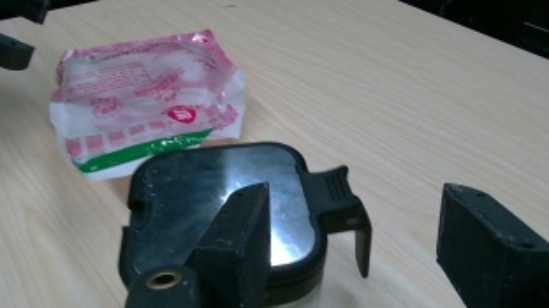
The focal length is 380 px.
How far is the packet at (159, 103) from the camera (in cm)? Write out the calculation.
Actual size ≈ 13.2 cm
Edge pixels: (52, 119), (243, 91)
Size in the image = √((243 - 52)² + (119 - 91)²) = 193 px
Distance = focal length × actual size / size in the image = 380 × 13.2 / 193 = 26.0 cm
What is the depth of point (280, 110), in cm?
35.1
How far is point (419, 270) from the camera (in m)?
0.240
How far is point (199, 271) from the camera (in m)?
0.070
